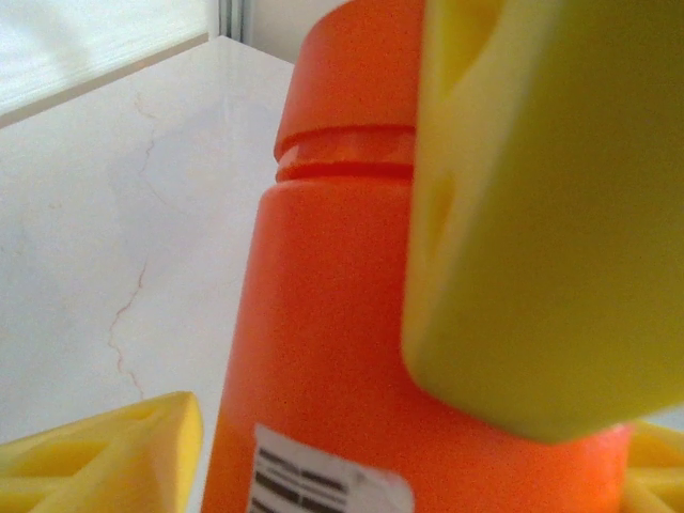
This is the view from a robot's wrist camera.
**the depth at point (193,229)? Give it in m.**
0.357 m

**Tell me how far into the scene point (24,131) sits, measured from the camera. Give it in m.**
0.395 m

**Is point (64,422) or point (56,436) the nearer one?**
point (56,436)

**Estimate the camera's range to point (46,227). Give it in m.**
0.326 m

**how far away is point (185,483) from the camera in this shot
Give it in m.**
0.083 m

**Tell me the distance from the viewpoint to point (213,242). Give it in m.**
0.352 m

